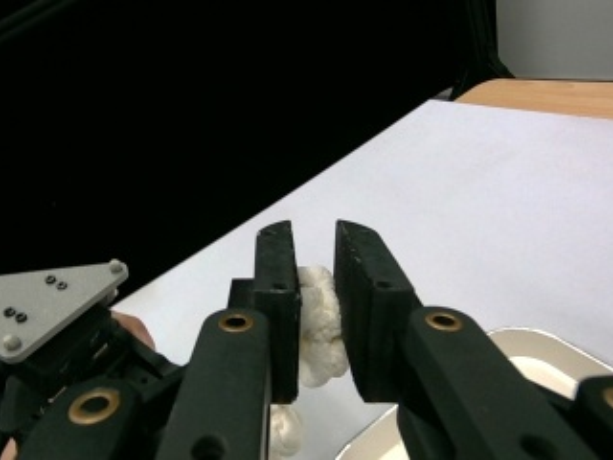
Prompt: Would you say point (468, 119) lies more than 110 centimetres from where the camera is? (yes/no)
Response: No.

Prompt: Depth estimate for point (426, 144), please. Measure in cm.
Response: Estimated at 49.2 centimetres.

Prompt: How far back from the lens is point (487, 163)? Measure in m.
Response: The depth is 0.414 metres.

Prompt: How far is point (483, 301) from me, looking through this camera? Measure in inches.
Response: Roughly 11.4 inches from the viewpoint.

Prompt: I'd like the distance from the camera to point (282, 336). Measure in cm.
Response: I'd say 7.8 centimetres.

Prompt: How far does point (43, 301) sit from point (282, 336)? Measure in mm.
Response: Straight line: 160 millimetres.

